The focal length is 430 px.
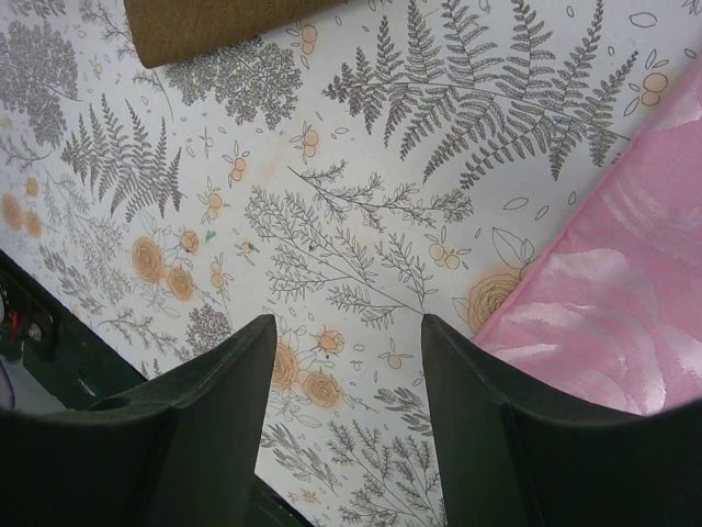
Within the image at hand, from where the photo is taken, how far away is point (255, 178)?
296 mm

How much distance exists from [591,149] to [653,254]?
0.180 ft

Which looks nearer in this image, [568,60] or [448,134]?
[568,60]

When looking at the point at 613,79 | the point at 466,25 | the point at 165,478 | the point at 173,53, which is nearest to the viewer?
the point at 165,478

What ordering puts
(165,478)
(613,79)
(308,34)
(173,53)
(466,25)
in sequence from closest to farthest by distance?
1. (165,478)
2. (613,79)
3. (466,25)
4. (308,34)
5. (173,53)

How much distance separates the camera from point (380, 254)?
0.863ft

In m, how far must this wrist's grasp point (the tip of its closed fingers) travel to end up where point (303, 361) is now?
0.170

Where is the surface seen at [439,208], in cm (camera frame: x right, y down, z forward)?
(4.9, -3.4, 24.0)

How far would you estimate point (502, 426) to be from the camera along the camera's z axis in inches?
2.70

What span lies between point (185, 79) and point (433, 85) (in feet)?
0.603

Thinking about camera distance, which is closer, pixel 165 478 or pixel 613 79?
pixel 165 478

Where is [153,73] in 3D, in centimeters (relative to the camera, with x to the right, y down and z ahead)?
(-14.8, -14.6, 31.9)

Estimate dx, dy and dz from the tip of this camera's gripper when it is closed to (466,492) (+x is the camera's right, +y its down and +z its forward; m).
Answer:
(0.026, 0.028, -0.058)

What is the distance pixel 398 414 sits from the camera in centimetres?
28.1

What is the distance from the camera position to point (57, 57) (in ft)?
1.205

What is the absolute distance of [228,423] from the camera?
0.306 ft

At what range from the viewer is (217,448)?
0.086 meters

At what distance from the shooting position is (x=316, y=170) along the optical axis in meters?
0.272

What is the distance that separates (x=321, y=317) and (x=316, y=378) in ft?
0.153

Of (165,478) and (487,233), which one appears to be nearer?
(165,478)

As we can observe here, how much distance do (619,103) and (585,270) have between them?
7.6 cm

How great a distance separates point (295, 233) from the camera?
28.9 cm

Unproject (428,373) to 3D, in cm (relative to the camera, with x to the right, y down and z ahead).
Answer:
(2.4, 3.3, 13.6)

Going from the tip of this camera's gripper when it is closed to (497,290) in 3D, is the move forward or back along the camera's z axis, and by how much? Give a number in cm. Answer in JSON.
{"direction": "forward", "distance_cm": 8.6}

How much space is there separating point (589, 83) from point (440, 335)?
154 mm

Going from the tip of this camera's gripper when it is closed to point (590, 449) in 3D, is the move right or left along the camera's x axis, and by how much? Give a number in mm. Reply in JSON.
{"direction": "right", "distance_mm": 28}

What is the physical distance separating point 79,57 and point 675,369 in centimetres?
46.3
